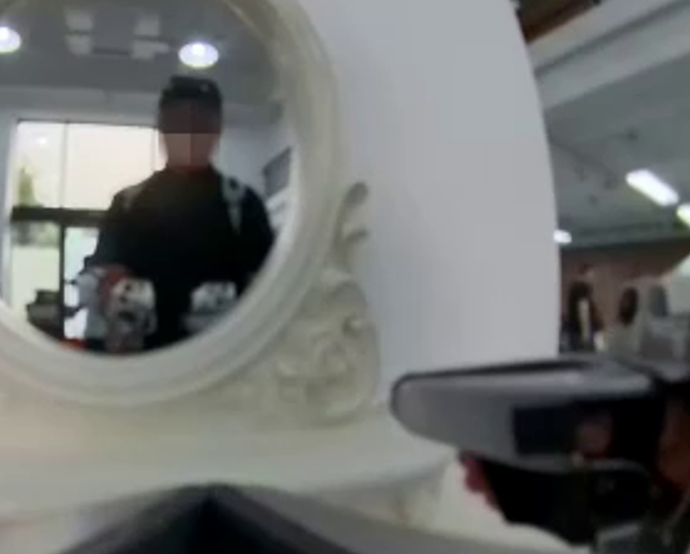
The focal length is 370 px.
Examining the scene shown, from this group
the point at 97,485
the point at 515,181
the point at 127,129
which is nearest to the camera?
the point at 97,485

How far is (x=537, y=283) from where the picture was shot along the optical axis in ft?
2.60

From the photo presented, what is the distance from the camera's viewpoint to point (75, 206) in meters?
0.33

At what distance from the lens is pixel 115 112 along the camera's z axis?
0.36 meters

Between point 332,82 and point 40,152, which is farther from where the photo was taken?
point 332,82

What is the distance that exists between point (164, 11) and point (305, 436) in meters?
0.58

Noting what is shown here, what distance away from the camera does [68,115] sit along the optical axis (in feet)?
1.07

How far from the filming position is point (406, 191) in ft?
1.92

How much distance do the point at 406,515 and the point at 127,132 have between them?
1.747 ft

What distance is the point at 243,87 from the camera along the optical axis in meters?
0.45

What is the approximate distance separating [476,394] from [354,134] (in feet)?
1.51

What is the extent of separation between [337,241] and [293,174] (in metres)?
0.10

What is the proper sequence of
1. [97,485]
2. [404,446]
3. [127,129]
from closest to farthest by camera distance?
[97,485] → [127,129] → [404,446]

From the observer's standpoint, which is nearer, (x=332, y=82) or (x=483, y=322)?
(x=332, y=82)

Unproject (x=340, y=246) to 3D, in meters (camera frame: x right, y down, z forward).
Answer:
(-0.005, -0.039, 0.479)

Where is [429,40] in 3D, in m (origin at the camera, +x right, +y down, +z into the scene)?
(0.176, -0.424, 0.661)

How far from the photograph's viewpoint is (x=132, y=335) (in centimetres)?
34.7

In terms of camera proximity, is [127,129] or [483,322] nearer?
[127,129]

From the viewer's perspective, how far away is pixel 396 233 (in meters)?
0.57

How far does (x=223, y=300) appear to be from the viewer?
1.316ft

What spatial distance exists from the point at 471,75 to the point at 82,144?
0.70m

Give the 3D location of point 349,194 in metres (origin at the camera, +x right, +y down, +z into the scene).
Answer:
(0.009, -0.105, 0.489)

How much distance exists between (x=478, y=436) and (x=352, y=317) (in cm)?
34.2
